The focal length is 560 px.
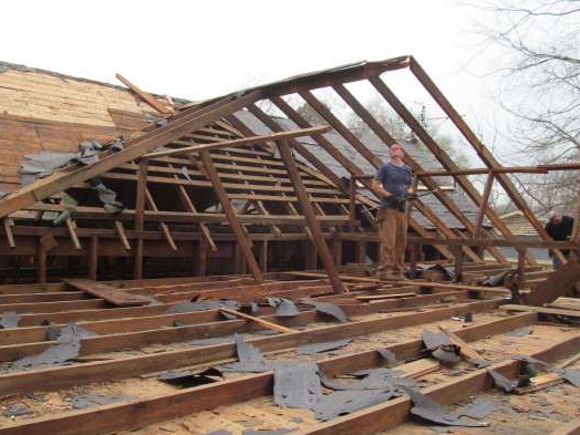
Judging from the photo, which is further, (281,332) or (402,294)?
(402,294)

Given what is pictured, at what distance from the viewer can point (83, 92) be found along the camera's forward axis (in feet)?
35.6

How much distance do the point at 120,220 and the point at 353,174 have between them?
4.31m

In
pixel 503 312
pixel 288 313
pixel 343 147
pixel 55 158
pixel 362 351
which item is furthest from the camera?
pixel 343 147

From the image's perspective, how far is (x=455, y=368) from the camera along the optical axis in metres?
4.31

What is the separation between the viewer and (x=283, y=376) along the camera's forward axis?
360 cm

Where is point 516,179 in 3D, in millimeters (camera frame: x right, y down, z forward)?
(7614, -1265, 18843)

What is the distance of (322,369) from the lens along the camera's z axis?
383 centimetres

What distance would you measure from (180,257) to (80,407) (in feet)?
24.0

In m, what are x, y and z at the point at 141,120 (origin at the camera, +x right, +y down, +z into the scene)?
(-2.78, -1.82, 10.59)

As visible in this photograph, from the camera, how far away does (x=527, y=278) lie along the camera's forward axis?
959cm

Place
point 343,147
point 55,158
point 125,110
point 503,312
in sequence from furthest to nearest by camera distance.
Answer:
point 343,147
point 125,110
point 55,158
point 503,312

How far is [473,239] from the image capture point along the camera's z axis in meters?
8.47

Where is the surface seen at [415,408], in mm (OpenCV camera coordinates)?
(706, 1075, 3134)

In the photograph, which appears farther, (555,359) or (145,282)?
(145,282)

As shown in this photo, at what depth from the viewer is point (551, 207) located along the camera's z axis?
16605mm

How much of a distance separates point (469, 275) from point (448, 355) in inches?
186

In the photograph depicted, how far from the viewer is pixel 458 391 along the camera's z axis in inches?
138

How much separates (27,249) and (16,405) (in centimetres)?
495

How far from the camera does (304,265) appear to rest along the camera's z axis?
10827 millimetres

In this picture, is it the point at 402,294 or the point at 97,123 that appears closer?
the point at 402,294

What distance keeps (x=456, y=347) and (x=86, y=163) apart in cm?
562

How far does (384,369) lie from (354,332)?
3.58ft
